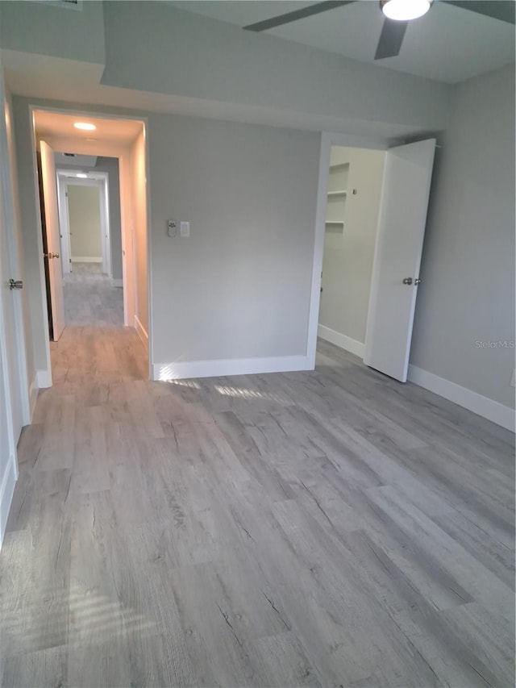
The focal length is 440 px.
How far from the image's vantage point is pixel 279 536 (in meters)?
2.00

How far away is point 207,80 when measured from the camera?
9.58ft

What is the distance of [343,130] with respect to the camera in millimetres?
3754

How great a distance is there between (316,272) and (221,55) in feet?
6.34

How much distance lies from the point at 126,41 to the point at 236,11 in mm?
701

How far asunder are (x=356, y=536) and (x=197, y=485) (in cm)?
86

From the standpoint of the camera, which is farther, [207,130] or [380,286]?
[380,286]

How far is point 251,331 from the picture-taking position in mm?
4133

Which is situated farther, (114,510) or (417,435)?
(417,435)

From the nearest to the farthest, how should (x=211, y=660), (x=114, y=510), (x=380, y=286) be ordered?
(x=211, y=660)
(x=114, y=510)
(x=380, y=286)

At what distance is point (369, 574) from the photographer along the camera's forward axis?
1.81 meters

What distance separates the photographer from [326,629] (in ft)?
5.07

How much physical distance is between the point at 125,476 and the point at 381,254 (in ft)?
10.4

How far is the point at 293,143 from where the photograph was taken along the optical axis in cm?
382

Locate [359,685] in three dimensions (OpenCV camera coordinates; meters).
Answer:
(0.31, 1.05, 1.36)

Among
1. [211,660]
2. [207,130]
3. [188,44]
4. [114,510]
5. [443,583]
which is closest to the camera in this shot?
[211,660]

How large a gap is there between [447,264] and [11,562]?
3.63 metres

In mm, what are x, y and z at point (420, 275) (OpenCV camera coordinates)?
(1493, -630, 4062)

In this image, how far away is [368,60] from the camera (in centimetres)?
324

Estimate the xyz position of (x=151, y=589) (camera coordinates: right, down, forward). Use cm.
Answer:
(-41, 93, 168)

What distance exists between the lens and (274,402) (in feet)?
11.7

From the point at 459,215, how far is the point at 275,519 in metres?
2.88

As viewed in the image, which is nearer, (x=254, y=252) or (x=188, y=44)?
(x=188, y=44)
